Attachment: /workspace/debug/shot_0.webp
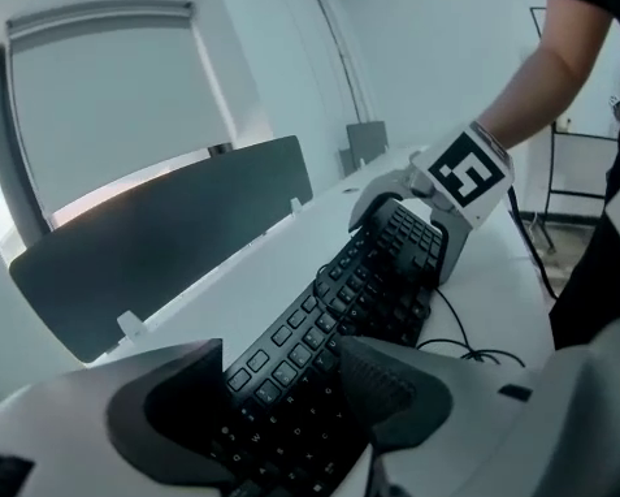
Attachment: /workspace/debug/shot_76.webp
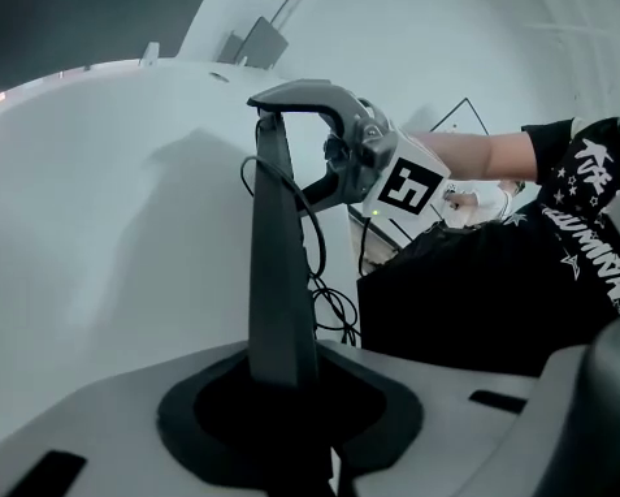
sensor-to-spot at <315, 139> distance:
0.641 metres.
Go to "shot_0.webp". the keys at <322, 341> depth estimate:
0.172 metres.
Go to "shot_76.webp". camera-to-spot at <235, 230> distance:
0.198 metres.
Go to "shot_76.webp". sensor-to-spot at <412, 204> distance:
0.210 metres.
